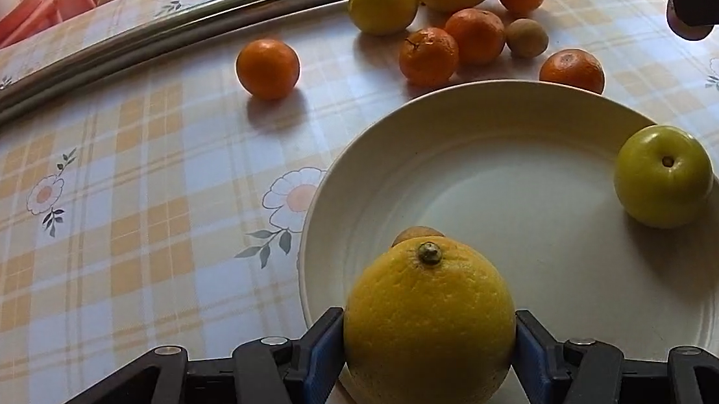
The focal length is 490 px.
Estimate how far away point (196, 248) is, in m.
0.213
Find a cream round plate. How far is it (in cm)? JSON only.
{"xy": [566, 285], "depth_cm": 20.0}
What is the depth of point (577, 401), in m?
0.077
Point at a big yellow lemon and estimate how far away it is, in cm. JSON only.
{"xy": [429, 337], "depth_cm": 11.4}
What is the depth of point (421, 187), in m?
0.226
